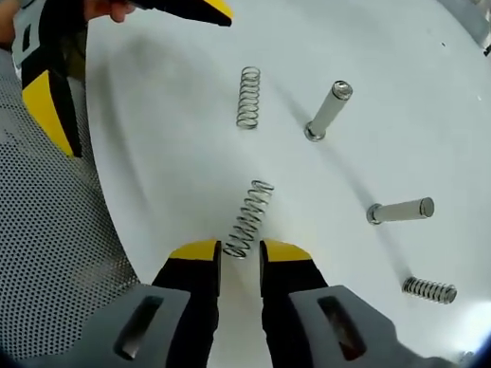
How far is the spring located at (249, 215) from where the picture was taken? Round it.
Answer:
0.13 m
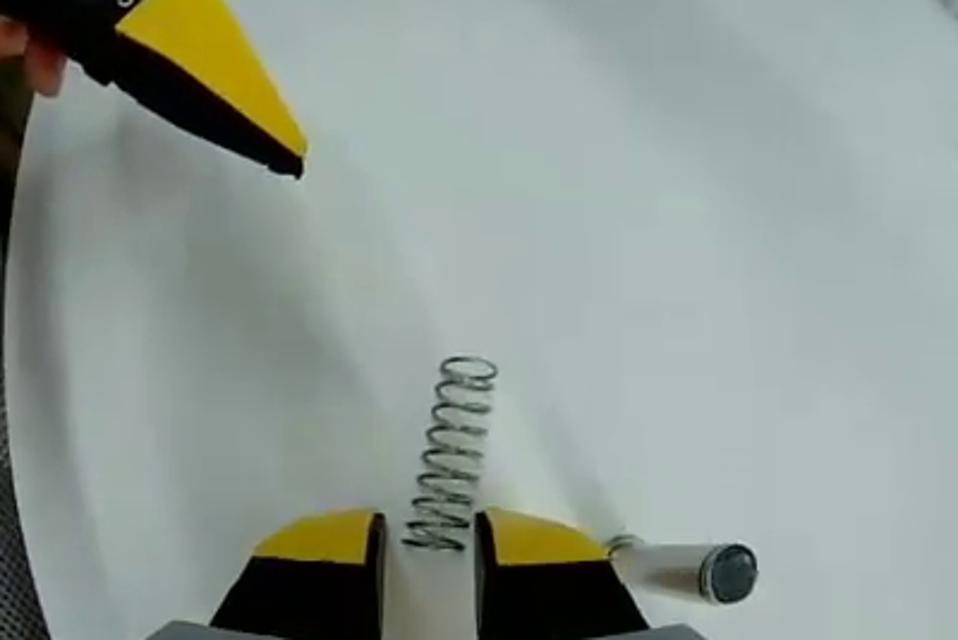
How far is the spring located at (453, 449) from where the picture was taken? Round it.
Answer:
0.13 m
